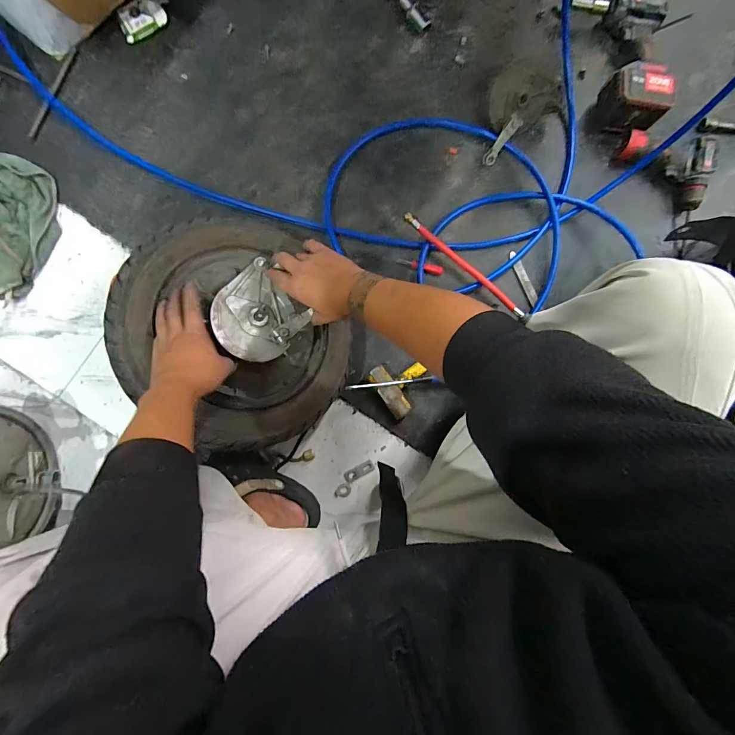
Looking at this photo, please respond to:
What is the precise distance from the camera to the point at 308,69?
748mm

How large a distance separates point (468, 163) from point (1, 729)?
0.93m

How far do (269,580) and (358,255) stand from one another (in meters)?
0.60

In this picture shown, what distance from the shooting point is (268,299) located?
0.58 meters

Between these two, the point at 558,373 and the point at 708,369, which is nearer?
the point at 558,373

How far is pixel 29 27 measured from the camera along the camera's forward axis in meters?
0.68

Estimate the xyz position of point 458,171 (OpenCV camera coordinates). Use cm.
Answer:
(19.0, -41.0, 76.6)

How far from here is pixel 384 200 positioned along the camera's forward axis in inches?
30.13

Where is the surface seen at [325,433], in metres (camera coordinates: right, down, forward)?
(-0.087, 0.137, 0.761)

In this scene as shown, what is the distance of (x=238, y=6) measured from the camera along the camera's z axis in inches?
28.18

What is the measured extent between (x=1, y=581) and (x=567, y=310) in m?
0.52

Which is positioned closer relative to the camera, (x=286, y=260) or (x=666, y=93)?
(x=286, y=260)

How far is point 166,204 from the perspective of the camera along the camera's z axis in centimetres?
72.1

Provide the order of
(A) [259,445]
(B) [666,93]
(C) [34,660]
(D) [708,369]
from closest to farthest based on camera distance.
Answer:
1. (C) [34,660]
2. (D) [708,369]
3. (A) [259,445]
4. (B) [666,93]

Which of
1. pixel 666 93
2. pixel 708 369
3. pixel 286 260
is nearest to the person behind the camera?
pixel 708 369

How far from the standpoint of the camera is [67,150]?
728 mm

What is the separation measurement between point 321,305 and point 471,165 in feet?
1.69

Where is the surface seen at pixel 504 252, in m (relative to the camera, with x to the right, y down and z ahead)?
(0.289, -0.244, 0.775)

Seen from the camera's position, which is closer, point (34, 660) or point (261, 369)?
point (34, 660)

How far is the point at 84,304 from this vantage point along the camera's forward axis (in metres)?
0.73

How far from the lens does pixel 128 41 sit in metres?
0.72

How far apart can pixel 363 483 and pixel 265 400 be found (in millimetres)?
290

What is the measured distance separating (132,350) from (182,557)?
13.11 inches
